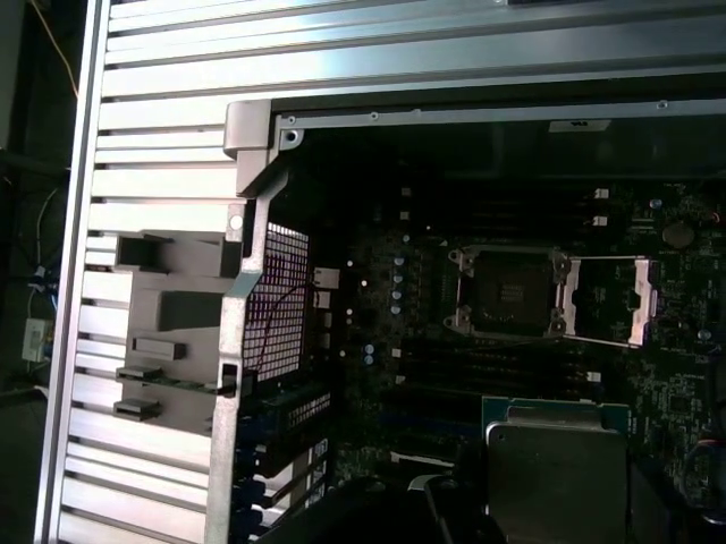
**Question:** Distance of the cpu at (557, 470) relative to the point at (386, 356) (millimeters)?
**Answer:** about 230mm

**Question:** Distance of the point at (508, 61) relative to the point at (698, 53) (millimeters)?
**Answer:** about 142mm

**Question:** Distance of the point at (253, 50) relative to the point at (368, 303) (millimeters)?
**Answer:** about 235mm

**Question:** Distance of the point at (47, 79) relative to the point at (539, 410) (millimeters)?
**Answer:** about 1651mm

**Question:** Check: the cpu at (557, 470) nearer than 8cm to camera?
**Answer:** no

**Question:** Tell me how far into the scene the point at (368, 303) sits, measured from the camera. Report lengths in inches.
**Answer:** about 14.4in

